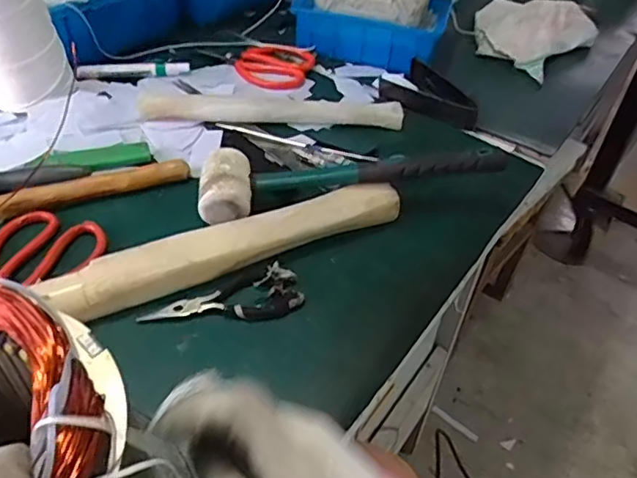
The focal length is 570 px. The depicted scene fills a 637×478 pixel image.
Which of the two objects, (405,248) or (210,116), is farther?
(210,116)

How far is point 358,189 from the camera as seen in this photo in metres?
0.526

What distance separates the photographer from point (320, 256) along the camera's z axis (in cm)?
51.0

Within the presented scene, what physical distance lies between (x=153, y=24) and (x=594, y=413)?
1190 mm

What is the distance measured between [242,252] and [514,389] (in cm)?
103.0

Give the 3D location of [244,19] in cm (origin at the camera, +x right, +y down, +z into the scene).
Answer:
(-10.3, -30.6, 79.0)

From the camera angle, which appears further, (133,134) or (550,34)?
(550,34)

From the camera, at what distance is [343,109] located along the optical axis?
645mm

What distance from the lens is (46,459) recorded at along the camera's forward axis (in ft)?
0.654

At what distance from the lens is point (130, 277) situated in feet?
1.466

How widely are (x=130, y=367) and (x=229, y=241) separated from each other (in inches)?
5.07

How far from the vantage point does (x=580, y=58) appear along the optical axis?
0.834 m

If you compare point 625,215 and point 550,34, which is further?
point 625,215

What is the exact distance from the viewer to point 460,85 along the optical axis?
2.781ft

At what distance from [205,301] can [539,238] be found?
1.401m

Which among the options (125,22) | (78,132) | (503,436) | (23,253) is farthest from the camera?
(503,436)

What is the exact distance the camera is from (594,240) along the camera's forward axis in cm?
152.8

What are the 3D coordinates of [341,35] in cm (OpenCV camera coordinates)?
(3.0, -25.7, 71.7)

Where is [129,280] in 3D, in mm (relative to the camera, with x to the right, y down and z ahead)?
(-148, 33, 445)

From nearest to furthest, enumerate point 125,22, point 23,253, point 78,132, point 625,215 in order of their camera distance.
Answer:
point 23,253 < point 78,132 < point 125,22 < point 625,215

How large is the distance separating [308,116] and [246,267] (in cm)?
23.7

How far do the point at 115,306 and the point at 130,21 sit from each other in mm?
419

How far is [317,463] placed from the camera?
256 millimetres
